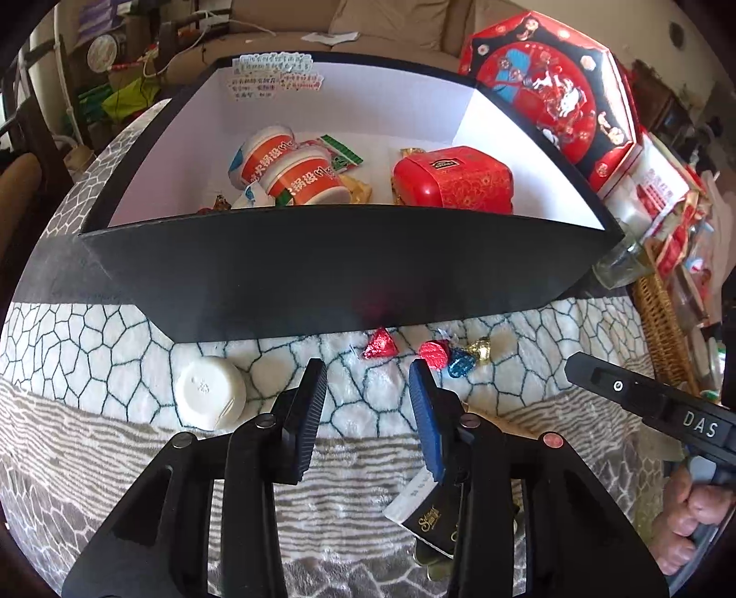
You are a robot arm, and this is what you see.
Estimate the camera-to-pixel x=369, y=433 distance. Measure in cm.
16.9 centimeters
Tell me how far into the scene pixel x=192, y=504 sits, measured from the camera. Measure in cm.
4.5 centimeters
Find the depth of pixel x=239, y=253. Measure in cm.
10.5 centimeters
